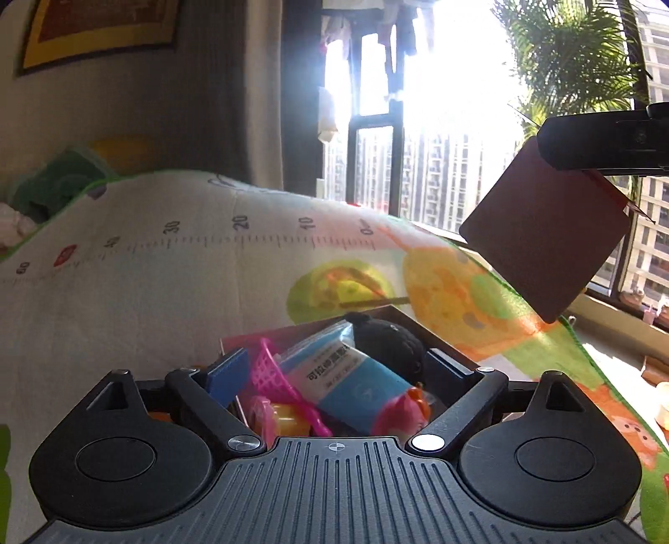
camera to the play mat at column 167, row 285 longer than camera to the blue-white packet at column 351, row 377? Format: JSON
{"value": true}
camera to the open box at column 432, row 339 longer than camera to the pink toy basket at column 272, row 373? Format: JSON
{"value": true}
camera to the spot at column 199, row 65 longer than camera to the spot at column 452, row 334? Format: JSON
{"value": true}
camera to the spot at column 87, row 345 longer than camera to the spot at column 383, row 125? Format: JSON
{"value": false}
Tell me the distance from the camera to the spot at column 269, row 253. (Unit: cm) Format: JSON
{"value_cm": 40.7}
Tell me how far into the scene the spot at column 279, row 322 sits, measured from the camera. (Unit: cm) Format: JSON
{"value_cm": 36.5}
